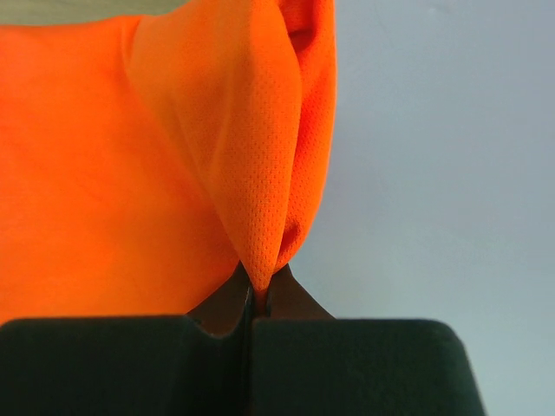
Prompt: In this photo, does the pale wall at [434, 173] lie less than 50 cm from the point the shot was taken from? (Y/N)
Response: Y.

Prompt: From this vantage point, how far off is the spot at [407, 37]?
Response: 29.7 cm.

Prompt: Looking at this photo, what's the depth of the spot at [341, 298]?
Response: 44.2 cm.

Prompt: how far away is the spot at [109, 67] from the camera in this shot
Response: 21.5 cm.

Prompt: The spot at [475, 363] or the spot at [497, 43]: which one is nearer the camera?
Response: The spot at [497, 43].

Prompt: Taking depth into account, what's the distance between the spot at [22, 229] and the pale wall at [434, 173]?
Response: 32.3 cm.

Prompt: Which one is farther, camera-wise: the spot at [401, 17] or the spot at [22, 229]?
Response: The spot at [401, 17].

